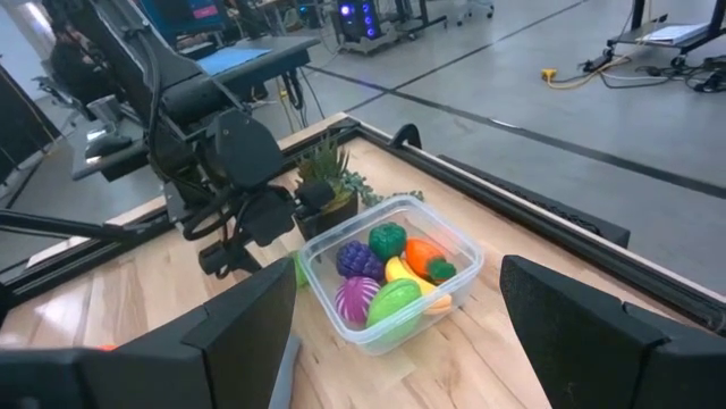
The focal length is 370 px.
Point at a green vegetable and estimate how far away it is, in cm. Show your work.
Location: (387, 238)
Edge pixels: (371, 248), (405, 233)
Size in pixels = √((405 - 371)² + (248 - 233)²) = 37 px
Actual size ≈ 4.7 cm
Depth = focal length × actual size / size in pixels = 370 × 4.7 / 37 = 47.0 cm
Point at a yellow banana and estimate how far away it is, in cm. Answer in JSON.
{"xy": [397, 267], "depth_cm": 43.5}
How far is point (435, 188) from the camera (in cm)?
60.5
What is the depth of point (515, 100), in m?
2.79
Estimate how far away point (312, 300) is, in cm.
47.5
